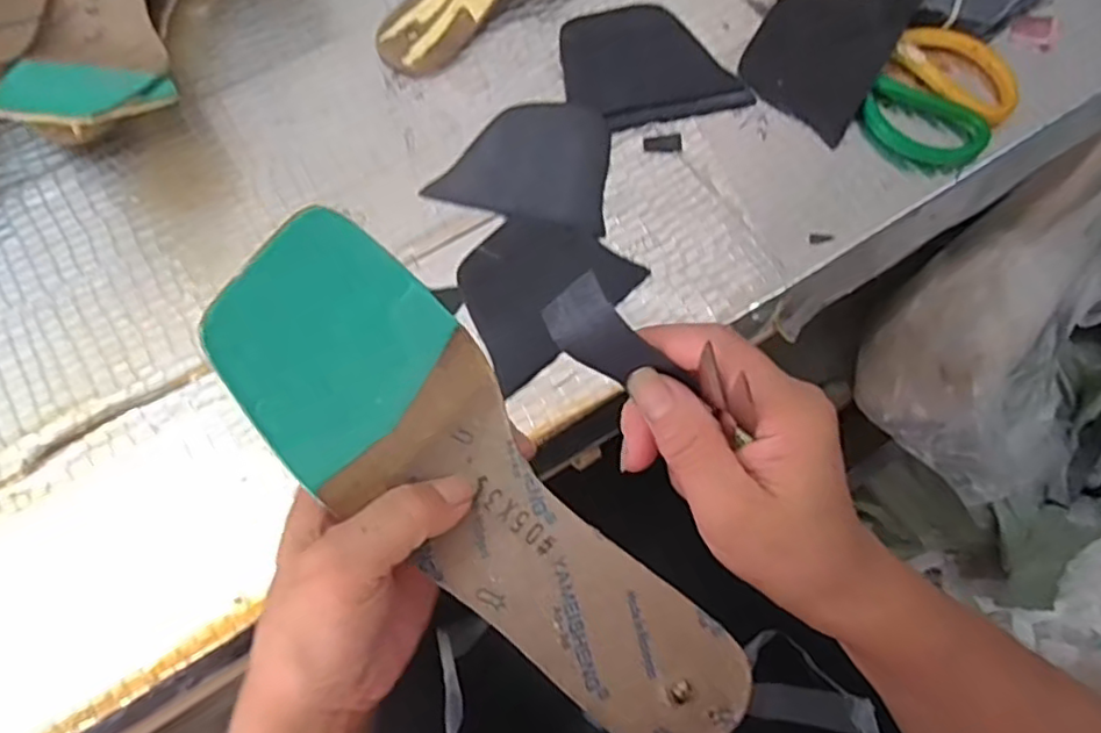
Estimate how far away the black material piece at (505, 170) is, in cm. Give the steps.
Endpoints: (421, 191), (604, 191)
Actual span ≈ 11.7 cm
Span in pixels = 604 - 421 = 183 px
Focal length ≈ 730 px
Depth = focal length · actual span / span in pixels = 730 · 11.7 / 183 = 46.7 cm
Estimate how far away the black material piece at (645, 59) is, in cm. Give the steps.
Endpoints: (566, 100), (728, 70)
Actual span ≈ 11.0 cm
Span in pixels = √((728 - 566)² + (100 - 70)²) = 165 px
Depth = focal length · actual span / span in pixels = 730 · 11.0 / 165 = 48.7 cm
